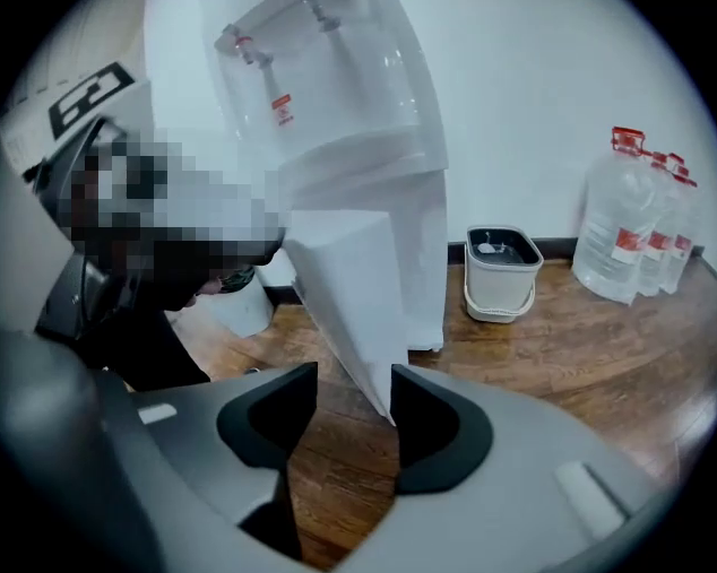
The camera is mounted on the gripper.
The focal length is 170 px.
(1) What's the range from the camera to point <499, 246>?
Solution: around 42.2 cm
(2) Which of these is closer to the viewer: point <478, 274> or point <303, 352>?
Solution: point <478, 274>
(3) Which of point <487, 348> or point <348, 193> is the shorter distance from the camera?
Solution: point <348, 193>
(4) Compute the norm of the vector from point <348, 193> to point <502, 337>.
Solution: around 47.3 cm
